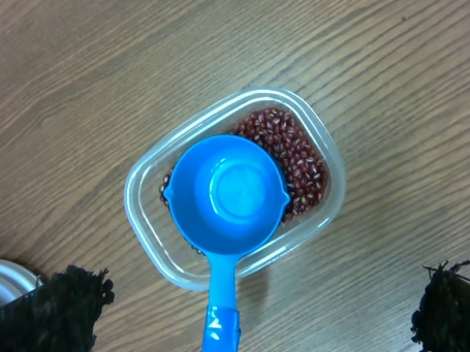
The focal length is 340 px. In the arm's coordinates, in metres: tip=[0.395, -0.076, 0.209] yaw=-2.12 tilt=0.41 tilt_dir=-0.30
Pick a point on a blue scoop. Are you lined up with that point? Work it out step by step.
Blue scoop: pixel (225, 195)
Going straight down, the gripper lands at: (288, 208)
Offset right in the image ≈ -0.051 m
Offset up in the image ≈ 0.004 m
Image right, in the arm's axes = (cos(yaw), sin(yaw)) = (cos(-2.12), sin(-2.12)) = (-0.522, -0.853)
Image up, in the arm's axes = (-sin(yaw), cos(yaw)) = (0.853, -0.522)
Move = offset right × image right + offset up × image up = -0.051 × (-0.522, -0.853) + 0.004 × (0.853, -0.522) = (0.030, 0.041) m
Target = tip + move = (0.395, -0.076) + (0.030, 0.041) = (0.425, -0.035) m
Length of the move = √(0.030² + 0.041²) = 0.051 m
Lined up (within 0.02 m)? 0.051 ≥ 0.02, so no
